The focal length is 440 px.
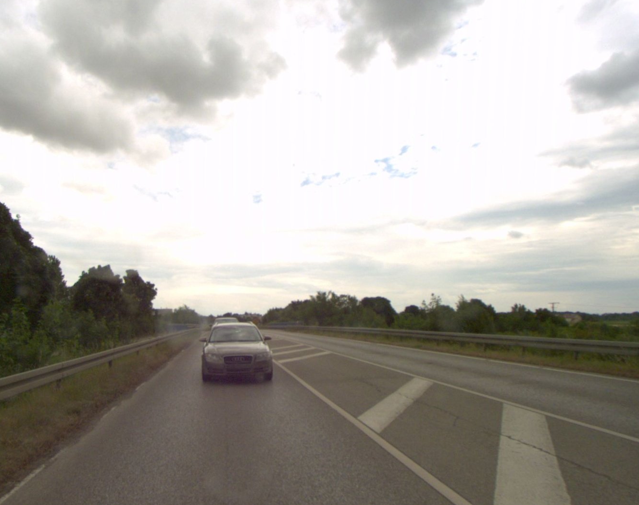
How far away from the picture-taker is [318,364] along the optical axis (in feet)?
48.1

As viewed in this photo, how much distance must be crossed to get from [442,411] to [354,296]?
49242mm

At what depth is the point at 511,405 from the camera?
26.9ft

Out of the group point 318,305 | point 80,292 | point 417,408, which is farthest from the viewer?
point 318,305

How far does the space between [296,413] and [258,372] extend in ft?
9.31

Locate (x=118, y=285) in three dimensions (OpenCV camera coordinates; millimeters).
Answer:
(-18955, 2862, 38143)

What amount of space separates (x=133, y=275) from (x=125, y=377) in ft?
132

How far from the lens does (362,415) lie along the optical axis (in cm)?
719

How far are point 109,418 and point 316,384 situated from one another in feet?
17.1

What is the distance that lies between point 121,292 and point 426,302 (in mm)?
27054

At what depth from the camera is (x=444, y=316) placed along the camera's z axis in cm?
2602

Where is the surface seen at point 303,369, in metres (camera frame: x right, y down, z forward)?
(-0.58, 3.62, 13.40)

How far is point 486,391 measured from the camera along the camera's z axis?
955 cm

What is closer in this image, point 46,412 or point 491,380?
point 46,412

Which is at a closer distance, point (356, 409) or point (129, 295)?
point (356, 409)

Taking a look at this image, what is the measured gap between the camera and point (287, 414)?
7.19 m

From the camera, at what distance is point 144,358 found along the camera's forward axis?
48.8 ft

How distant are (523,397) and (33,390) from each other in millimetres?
8879

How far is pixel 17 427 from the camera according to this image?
201 inches

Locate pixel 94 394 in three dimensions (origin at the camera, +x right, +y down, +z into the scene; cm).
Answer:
(-452, 281, 779)

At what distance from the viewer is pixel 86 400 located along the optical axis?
23.3 ft

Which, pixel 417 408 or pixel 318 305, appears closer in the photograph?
pixel 417 408

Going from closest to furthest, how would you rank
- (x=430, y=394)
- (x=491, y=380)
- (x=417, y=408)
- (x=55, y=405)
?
(x=55, y=405) → (x=417, y=408) → (x=430, y=394) → (x=491, y=380)
